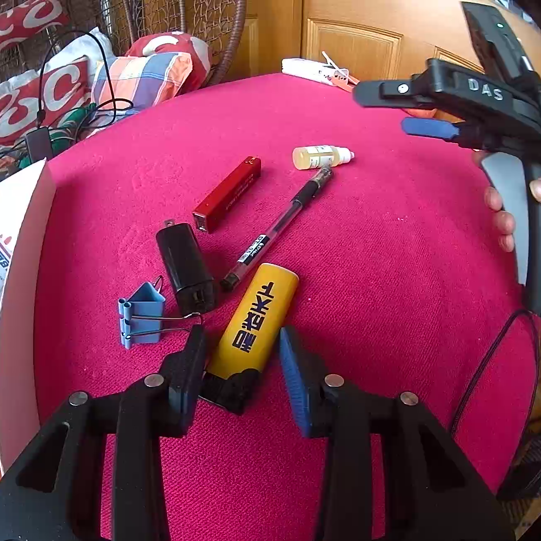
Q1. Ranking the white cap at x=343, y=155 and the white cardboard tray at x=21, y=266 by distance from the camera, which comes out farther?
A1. the white cap

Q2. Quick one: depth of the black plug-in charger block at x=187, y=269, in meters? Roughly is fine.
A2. 0.12 m

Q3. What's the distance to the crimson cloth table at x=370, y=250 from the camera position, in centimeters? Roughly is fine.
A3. 16 cm

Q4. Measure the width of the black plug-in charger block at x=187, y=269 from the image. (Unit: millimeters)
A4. 18 mm

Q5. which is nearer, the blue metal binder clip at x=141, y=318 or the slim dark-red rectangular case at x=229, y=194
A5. the blue metal binder clip

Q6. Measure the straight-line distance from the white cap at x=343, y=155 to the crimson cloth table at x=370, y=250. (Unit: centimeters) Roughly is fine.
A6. 10 cm

